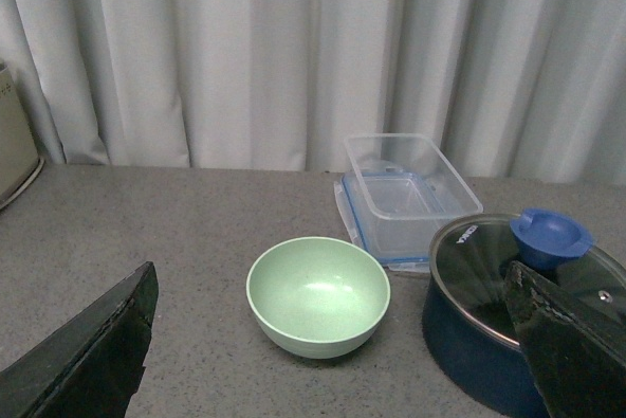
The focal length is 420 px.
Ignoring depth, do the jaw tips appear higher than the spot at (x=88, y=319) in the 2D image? Yes.
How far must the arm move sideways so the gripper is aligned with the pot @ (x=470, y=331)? 5.4 inches to the right.
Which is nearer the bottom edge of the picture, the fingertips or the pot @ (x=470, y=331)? The pot @ (x=470, y=331).
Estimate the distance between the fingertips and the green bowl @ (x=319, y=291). 14.4 inches.
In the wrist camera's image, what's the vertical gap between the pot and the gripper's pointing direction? 8.0 inches down.
